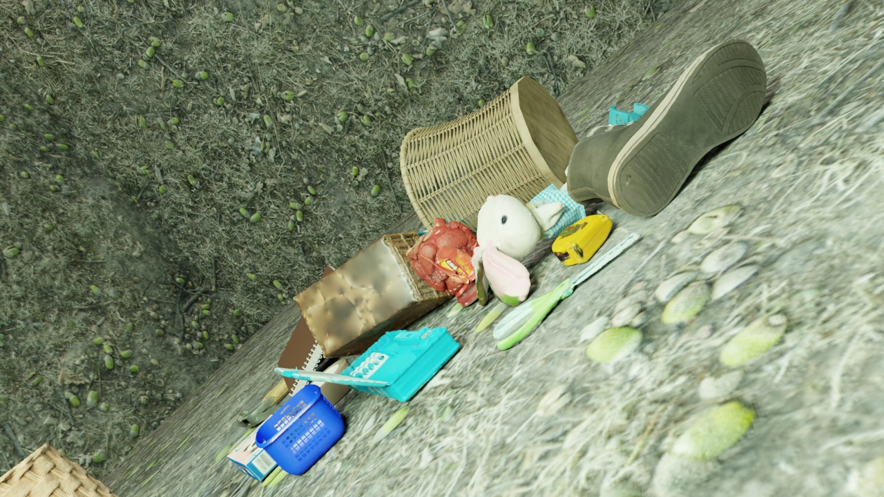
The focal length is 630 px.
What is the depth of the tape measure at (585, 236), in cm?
68.2
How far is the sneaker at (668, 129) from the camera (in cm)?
68.0
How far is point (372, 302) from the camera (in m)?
0.867
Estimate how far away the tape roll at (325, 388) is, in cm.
92.5
